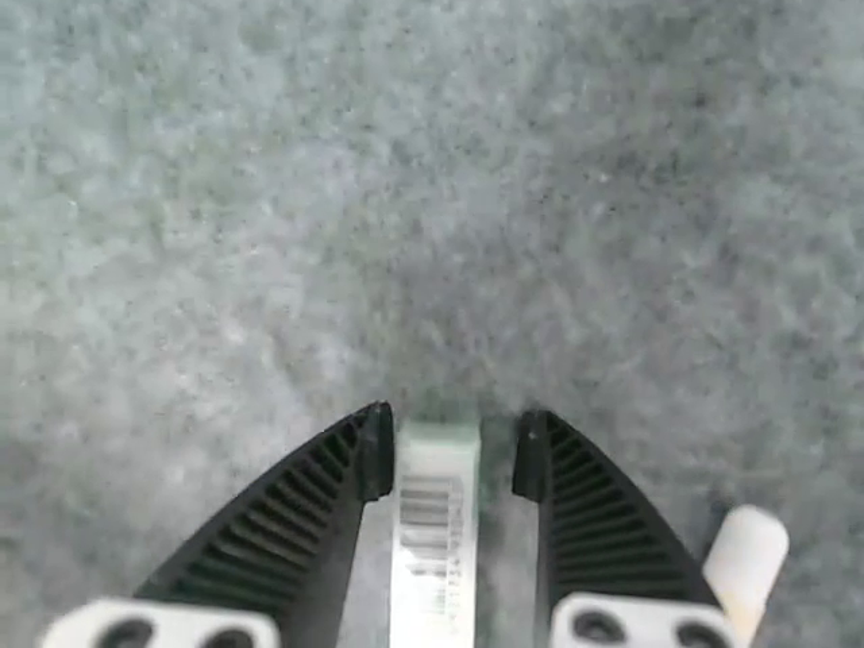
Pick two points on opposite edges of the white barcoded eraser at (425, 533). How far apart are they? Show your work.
Actual span ≈ 1.6 cm
Opposite edges: (393, 532), (477, 535)
Span in the image = sqrt((477 - 393)^2 + (535 - 532)^2) = 84 px
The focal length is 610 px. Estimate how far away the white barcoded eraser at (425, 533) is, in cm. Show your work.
Depth = focal length * actual span / span in the image = 610 * 1.6 / 84 = 11.6 cm
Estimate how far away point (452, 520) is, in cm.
11.5
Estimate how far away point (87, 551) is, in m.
0.130
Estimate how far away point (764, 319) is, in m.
0.115
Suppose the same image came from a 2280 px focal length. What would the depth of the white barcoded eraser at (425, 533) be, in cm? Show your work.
Depth = focal length * actual span / span in the image = 2280 * 1.6 / 84 = 43.4 cm
